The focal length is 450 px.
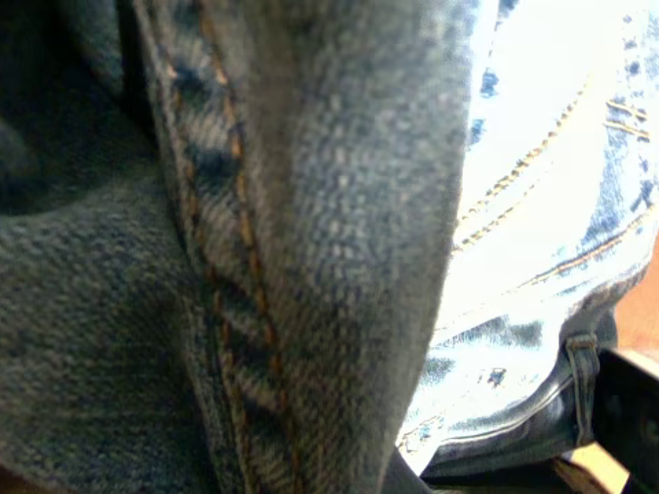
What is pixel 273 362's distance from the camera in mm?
62

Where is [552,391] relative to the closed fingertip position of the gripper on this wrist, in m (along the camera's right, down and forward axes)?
(0.096, 0.023, 0.086)

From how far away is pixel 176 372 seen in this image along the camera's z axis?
0.065m

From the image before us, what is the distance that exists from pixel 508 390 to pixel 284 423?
12.5 centimetres

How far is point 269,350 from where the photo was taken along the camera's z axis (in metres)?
0.061

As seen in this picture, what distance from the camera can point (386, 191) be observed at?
0.056 metres

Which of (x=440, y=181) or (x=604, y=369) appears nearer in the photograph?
(x=440, y=181)

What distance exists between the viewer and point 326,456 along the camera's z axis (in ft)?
0.211

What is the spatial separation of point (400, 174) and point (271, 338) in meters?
0.028

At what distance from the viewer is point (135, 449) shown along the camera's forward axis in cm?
6.3

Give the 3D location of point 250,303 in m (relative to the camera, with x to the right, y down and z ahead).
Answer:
(-0.011, 0.008, 0.061)

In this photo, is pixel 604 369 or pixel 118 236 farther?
pixel 604 369

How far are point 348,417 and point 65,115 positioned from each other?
0.189ft

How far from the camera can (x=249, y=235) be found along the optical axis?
0.193 ft

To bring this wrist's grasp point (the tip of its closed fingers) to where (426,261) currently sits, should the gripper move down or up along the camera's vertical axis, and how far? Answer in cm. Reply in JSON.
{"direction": "up", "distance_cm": 3.2}

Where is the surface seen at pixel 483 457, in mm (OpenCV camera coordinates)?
(59, 82, 178)

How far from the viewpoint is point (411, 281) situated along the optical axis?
6.1 centimetres

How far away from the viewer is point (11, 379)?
0.185 feet

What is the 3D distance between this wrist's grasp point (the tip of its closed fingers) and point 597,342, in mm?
148

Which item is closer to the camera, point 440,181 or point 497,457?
point 440,181

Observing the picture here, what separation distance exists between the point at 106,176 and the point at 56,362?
0.027 meters

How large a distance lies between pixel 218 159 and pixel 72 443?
0.046m

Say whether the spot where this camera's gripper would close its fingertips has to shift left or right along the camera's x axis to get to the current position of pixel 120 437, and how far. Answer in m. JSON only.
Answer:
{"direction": "left", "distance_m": 0.021}

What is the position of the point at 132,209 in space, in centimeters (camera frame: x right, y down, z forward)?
(-2.8, -0.5, 6.0)
